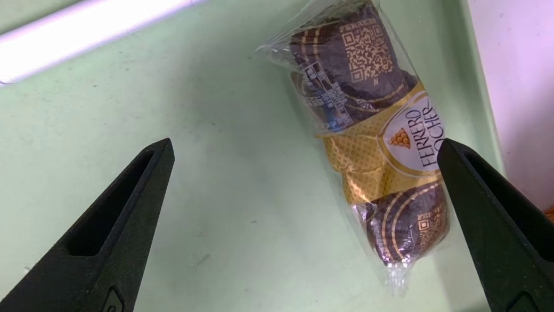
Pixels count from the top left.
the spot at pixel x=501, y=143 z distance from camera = 0.18 m
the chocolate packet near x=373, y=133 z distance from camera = 0.13 m
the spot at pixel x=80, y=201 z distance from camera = 0.16 m
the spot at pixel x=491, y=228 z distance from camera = 0.08 m
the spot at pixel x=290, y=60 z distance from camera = 0.15 m
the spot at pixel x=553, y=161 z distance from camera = 0.18 m
